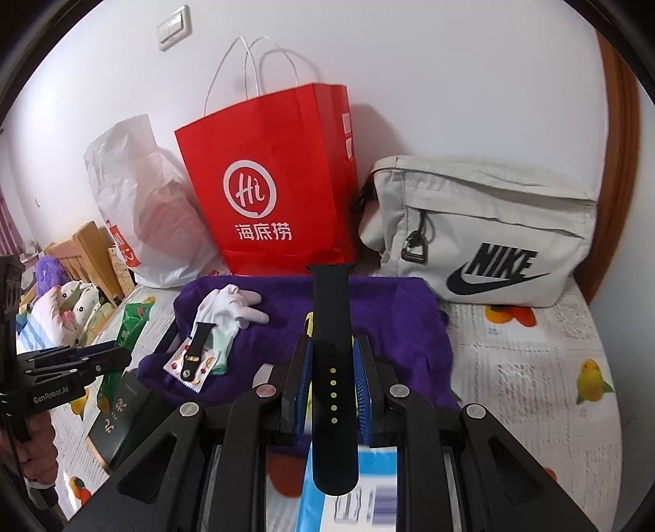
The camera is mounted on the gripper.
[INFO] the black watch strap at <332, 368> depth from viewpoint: 10.8 cm.
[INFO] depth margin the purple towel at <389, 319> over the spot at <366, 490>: 17.0 cm.
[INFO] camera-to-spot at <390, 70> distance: 26.1 cm.
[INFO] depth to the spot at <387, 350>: 26.4 cm.
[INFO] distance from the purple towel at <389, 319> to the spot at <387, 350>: 4.1 cm.
